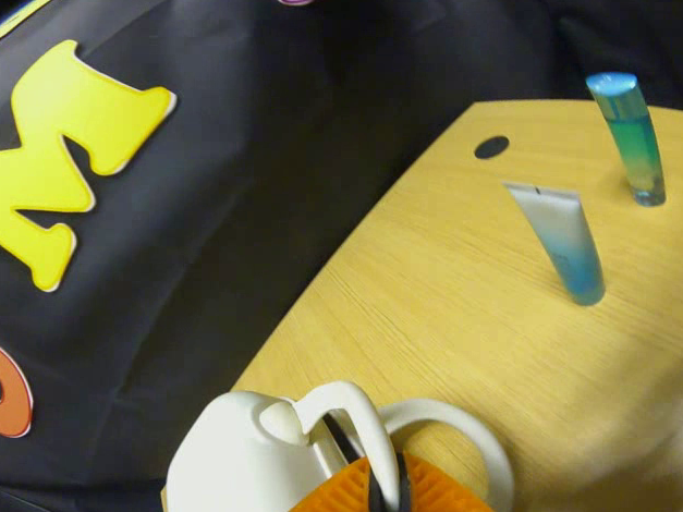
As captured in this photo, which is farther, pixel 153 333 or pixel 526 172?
pixel 153 333

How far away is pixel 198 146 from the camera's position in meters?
0.435

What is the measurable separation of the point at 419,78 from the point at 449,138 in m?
0.133

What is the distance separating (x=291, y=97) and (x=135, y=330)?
0.450 m

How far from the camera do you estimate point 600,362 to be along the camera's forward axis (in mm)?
189

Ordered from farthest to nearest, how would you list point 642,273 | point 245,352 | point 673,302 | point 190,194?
1. point 245,352
2. point 190,194
3. point 642,273
4. point 673,302

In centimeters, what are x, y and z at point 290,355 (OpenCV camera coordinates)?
(-7.6, 15.9, 47.7)

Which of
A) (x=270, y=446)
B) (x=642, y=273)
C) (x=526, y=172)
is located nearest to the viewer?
(x=270, y=446)

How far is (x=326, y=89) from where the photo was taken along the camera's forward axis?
47.2cm

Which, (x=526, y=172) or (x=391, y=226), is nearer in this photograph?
(x=526, y=172)

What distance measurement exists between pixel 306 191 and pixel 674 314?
47.9 cm

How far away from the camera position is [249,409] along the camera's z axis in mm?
161

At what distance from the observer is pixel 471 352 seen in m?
0.276

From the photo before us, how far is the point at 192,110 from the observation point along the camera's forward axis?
1.364ft

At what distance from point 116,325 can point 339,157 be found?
446 millimetres

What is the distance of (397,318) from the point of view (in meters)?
0.370

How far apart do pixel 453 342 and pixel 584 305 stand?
125 mm

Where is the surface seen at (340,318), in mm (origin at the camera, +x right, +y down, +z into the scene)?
(-2, 91, 442)

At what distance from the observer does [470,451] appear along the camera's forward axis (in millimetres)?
207

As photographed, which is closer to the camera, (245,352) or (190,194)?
(190,194)

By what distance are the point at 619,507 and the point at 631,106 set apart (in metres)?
0.313

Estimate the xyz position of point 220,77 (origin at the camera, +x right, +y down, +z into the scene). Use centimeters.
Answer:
(-17.7, -29.2, 41.3)

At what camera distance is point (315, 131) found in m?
0.488
